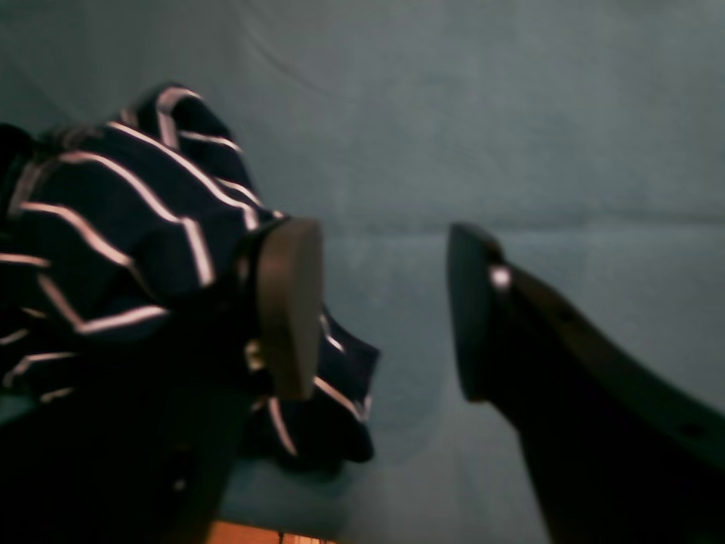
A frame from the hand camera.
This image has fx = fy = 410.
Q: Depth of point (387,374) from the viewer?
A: 21.3 cm
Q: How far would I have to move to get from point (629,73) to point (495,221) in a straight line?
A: 10.1 cm
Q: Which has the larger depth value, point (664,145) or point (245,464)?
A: point (245,464)
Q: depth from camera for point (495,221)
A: 21.1 cm
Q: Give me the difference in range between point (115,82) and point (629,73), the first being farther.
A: 10.0 cm
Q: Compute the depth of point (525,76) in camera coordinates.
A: 22.0 cm
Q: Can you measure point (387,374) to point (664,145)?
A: 17.7 cm
